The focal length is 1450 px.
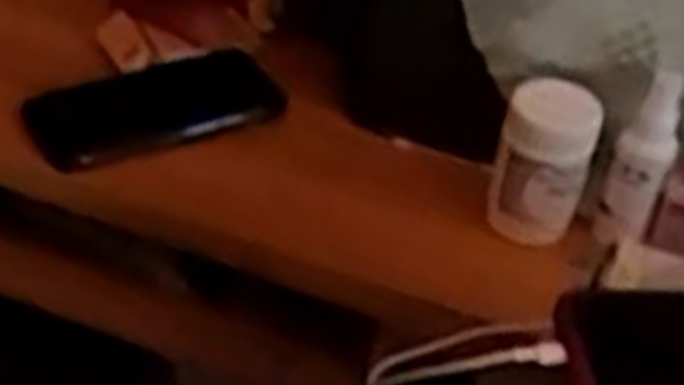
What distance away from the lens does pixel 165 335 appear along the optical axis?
108.2 centimetres

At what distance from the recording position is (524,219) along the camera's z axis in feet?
3.055

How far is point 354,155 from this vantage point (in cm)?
104.7

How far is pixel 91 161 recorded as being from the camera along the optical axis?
957mm

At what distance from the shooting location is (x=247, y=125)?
101.0cm

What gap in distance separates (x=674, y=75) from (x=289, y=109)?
0.942ft

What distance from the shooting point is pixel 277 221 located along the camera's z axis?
3.101ft

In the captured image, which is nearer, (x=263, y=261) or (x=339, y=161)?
(x=263, y=261)

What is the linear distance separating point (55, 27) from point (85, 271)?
189 mm

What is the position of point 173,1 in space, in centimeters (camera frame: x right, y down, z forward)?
(-13.5, -15.4, 116.5)

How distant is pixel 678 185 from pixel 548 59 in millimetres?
113

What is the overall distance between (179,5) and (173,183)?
25.9 cm

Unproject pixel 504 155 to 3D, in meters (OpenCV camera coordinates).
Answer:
(0.100, -0.023, 0.922)

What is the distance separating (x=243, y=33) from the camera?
112.9 centimetres

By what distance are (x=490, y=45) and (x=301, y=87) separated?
179 millimetres

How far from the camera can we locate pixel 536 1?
0.916 m

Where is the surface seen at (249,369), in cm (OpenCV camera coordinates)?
(-6.8, 13.1, 106.0)

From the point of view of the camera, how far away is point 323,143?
106.0 centimetres

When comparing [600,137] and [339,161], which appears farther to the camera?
[339,161]

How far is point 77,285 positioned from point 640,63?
447mm

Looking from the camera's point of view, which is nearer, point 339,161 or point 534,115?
point 534,115
